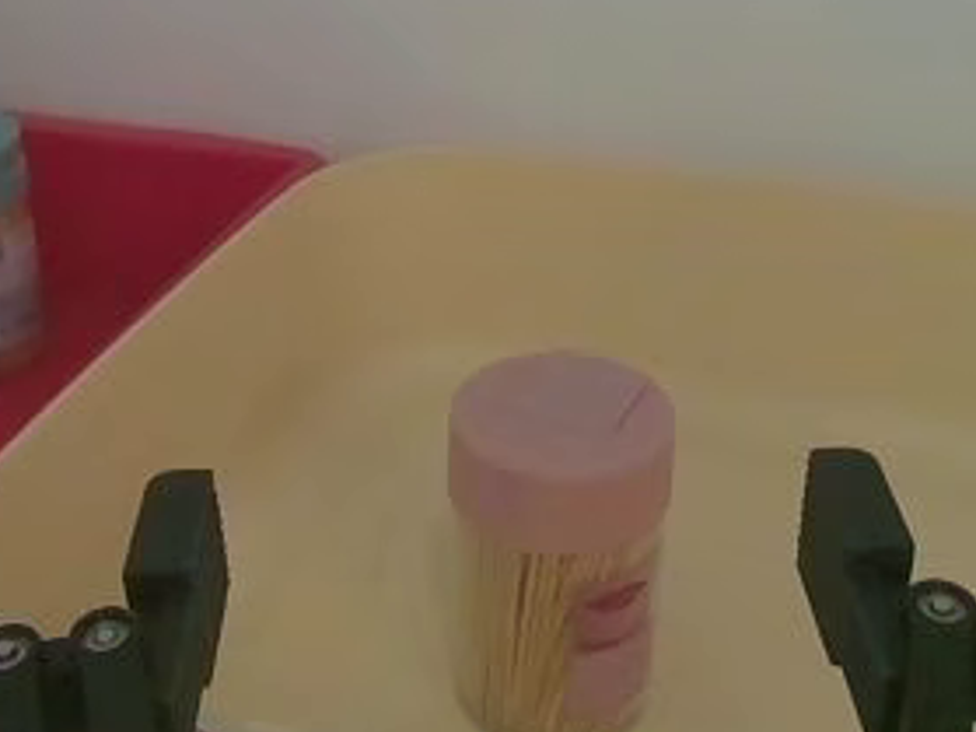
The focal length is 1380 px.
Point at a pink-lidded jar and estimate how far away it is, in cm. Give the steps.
Pixel: (564, 436)
Edges: (463, 551), (659, 551)
Size in pixels = 659 - 463 = 196 px
True size: about 4.3 cm
Depth = focal length * true size / size in pixels = 1380 * 4.3 / 196 = 30.3 cm
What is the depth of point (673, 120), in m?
0.441
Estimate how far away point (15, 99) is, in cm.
51.5
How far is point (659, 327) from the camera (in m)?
0.442
